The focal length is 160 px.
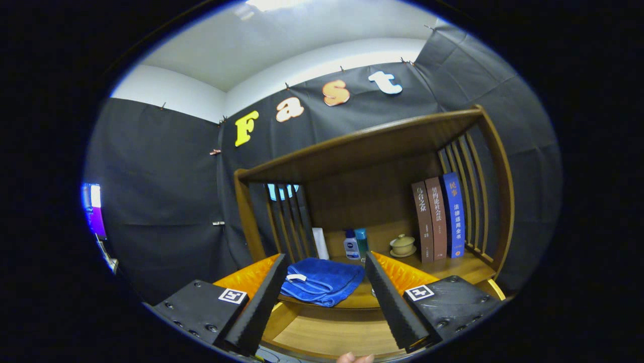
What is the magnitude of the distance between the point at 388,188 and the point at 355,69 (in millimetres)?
1234

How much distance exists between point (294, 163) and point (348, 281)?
1.096 feet

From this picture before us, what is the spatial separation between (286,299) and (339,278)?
151mm

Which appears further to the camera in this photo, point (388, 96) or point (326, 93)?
point (326, 93)

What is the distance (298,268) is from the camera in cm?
38.9

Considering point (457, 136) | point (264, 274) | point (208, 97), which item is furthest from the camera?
point (208, 97)

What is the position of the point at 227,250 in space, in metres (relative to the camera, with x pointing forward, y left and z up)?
(1.092, 0.813, -0.585)

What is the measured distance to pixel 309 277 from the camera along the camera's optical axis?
0.360 metres

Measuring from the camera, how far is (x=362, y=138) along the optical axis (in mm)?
261

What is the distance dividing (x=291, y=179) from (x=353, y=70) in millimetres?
1266

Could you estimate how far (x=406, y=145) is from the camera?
1.174ft

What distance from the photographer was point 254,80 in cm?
153.0

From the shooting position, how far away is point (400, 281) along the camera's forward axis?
3.35 inches

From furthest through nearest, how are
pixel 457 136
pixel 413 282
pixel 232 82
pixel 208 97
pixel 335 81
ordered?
pixel 232 82 > pixel 208 97 > pixel 335 81 > pixel 457 136 > pixel 413 282

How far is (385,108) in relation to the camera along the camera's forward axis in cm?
91.0

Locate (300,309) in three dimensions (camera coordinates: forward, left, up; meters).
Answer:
(0.289, 0.062, -0.334)

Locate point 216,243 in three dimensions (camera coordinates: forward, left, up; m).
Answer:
(1.016, 0.862, -0.498)

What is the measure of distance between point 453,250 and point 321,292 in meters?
0.362

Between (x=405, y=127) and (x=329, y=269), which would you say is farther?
(x=329, y=269)

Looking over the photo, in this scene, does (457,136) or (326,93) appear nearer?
(457,136)

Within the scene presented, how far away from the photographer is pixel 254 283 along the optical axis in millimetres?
85

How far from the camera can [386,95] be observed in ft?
2.999

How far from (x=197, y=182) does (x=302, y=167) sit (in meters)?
1.164
